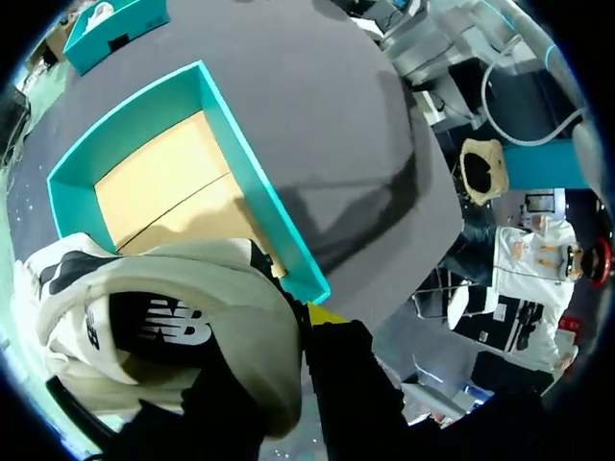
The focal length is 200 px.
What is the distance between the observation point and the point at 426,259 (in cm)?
52.0

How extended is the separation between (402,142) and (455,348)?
3.526m

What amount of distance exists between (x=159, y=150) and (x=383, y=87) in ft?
1.944

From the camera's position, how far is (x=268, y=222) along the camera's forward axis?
0.956 feet

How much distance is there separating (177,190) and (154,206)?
5.2 centimetres

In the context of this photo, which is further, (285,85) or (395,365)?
(395,365)

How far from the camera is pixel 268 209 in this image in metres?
0.259

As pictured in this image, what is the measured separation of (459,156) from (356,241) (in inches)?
65.12

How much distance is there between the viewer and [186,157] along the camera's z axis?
0.304 m

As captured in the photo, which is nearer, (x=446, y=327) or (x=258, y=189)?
(x=258, y=189)

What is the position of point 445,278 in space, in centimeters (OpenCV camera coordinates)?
(149.0, 49.8, 166.2)

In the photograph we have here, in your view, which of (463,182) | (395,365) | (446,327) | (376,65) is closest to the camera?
(376,65)

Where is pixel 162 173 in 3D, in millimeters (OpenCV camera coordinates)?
(-243, -100, 291)

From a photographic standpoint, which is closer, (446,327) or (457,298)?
(457,298)

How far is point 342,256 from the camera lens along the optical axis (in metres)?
0.420

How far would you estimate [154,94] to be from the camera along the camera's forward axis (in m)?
0.180

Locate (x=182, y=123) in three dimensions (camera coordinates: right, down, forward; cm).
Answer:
(-22.1, -19.9, 29.5)

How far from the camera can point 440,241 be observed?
0.543 metres

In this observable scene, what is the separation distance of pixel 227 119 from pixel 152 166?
0.642ft

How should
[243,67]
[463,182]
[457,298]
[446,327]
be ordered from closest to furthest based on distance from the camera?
[243,67] < [457,298] < [463,182] < [446,327]

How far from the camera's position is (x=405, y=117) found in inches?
18.85

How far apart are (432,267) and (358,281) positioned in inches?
11.86

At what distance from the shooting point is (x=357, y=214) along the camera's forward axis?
1.409 feet
